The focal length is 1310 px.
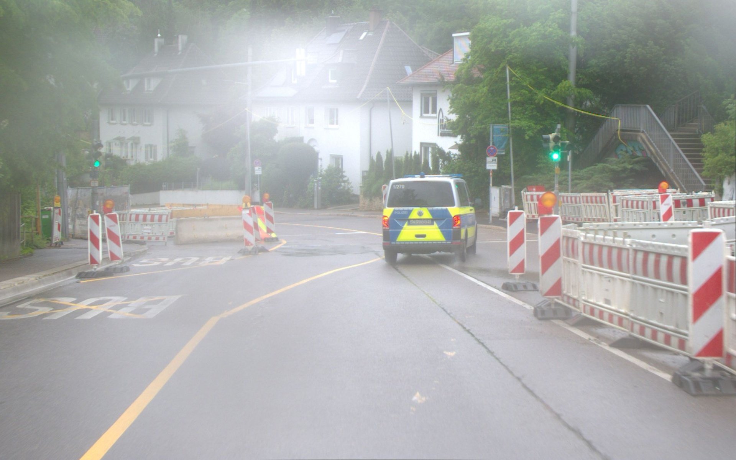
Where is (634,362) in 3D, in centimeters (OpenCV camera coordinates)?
(252, 127, 1229)

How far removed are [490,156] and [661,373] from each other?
4710 centimetres

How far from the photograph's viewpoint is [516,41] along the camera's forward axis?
166 feet

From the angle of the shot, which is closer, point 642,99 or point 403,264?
point 403,264

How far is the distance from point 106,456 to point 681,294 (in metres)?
6.26

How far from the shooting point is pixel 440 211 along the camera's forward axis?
93.8 ft

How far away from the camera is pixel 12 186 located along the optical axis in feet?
108

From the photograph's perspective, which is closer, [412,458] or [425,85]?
[412,458]

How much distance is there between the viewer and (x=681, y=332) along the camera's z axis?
1220 cm

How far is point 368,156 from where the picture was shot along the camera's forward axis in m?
76.2

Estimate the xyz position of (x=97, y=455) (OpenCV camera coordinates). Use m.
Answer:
(-1.62, 1.39, 7.96)

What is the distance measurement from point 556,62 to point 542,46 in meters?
0.84

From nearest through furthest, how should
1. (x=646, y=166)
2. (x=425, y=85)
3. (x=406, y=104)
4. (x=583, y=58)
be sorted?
(x=646, y=166), (x=583, y=58), (x=425, y=85), (x=406, y=104)

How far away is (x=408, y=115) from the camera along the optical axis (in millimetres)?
76935

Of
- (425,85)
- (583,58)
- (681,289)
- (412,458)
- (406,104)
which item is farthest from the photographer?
(406,104)

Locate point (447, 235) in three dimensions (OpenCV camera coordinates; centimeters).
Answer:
(177, 22, 2847)

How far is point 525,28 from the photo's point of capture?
163 feet

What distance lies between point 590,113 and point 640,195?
18.6 meters

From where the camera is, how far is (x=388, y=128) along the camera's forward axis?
250ft

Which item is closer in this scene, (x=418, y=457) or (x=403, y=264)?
(x=418, y=457)

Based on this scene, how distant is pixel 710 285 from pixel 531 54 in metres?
40.4

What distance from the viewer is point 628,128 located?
49027mm

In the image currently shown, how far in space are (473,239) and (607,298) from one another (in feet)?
45.3
